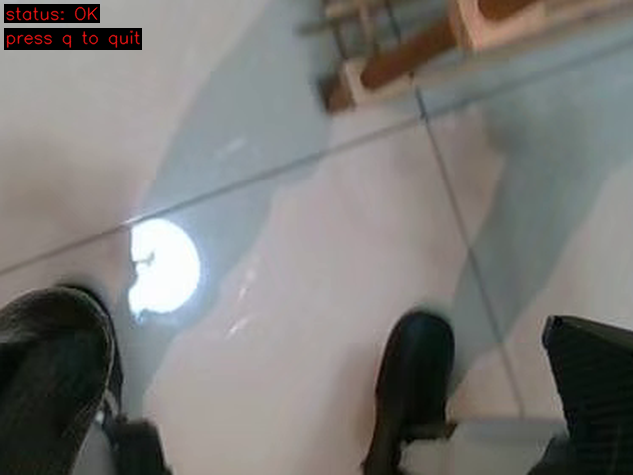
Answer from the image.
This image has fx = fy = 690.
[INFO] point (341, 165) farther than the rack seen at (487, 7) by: 263 millimeters
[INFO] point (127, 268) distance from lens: 623 millimeters
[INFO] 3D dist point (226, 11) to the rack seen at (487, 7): 298 millimeters
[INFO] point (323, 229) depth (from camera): 668 millimeters
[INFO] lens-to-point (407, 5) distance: 705 millimeters
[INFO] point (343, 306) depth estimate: 673 millimeters
